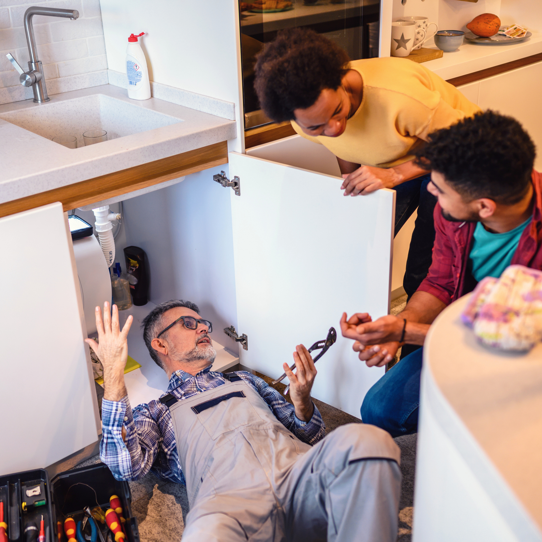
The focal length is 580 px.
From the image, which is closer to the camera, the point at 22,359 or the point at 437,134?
the point at 437,134

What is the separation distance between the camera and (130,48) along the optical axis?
69.2 inches

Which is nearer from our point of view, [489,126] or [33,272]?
[489,126]

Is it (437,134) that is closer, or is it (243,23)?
(437,134)

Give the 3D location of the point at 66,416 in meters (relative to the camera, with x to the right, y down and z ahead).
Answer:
(-0.54, 0.39, 1.53)

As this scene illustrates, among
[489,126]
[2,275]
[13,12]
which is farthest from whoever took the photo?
[13,12]

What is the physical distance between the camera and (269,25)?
1.57 metres

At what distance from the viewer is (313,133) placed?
1.25m

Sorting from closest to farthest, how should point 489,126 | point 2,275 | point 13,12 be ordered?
point 489,126, point 2,275, point 13,12

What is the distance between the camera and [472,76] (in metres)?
2.26

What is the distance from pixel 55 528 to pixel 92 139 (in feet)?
3.74

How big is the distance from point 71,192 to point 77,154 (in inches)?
3.7

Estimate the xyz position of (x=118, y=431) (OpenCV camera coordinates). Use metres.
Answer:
(-0.36, 0.38, 1.38)

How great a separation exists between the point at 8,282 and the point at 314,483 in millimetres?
807

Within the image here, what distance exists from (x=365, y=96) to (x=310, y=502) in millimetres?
897

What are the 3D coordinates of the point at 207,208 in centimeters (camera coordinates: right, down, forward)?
(-20, -19, 181)

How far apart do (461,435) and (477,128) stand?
599mm

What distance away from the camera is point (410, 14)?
8.22 feet

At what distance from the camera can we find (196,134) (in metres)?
1.53

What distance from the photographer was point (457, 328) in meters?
0.69

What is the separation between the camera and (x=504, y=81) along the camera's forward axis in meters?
2.36

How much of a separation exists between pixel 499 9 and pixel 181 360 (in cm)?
243

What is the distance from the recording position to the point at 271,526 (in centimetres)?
122
